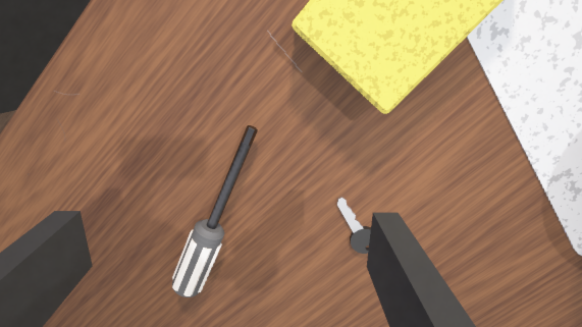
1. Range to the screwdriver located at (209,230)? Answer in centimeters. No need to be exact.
Depth: 20 centimeters.
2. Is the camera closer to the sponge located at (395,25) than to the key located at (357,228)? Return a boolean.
true
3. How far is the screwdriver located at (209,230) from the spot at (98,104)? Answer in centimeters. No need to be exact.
roughly 10 centimeters
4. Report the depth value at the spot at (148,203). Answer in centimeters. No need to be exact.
The spot at (148,203) sits about 22 centimeters away.
